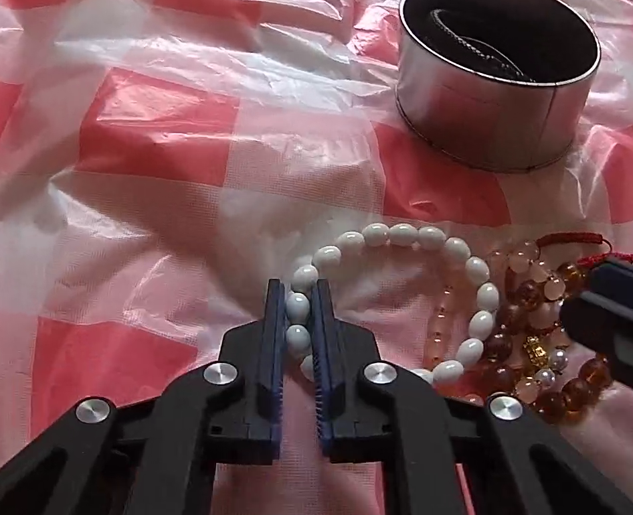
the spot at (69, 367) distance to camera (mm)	103
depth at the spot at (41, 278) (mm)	113
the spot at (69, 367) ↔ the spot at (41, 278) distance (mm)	32
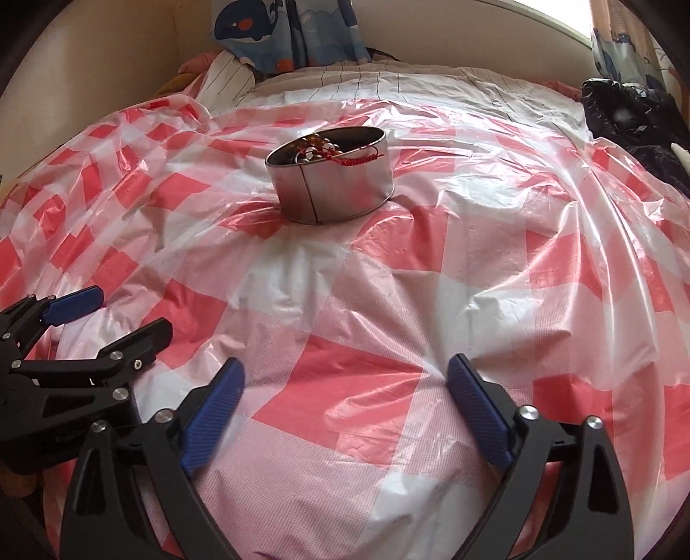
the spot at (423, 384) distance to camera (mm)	103
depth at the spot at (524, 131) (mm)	299
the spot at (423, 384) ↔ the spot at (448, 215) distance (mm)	112
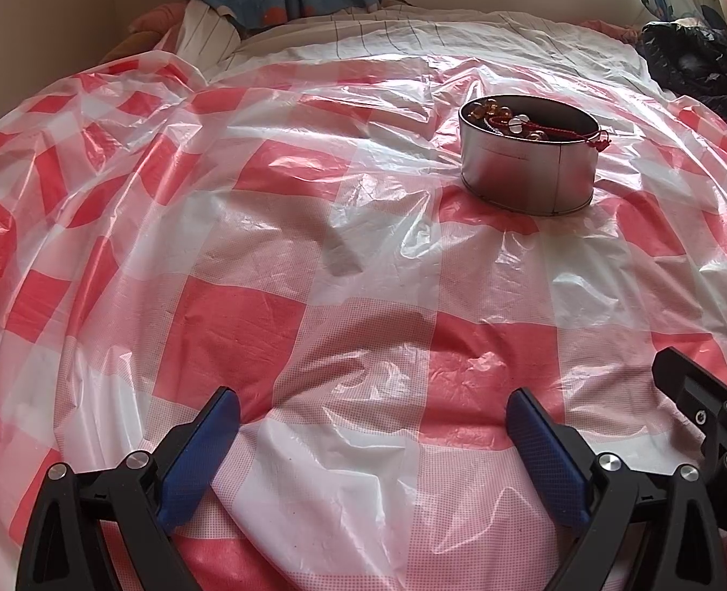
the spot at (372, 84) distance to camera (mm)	317
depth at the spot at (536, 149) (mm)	148
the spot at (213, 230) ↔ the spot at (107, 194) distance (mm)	160
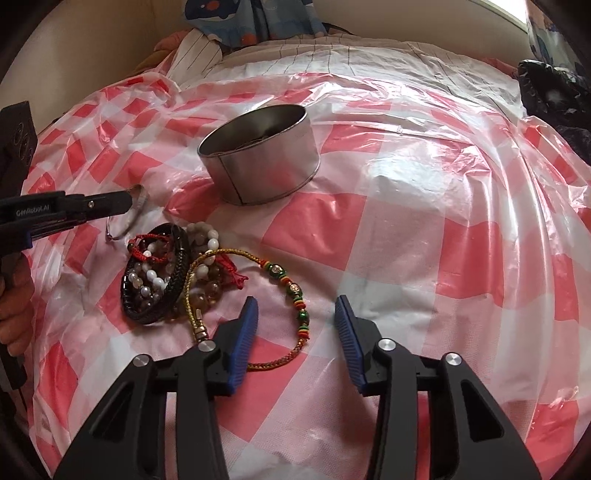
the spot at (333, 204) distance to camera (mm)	151
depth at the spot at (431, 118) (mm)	209
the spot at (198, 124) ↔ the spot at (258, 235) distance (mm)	208
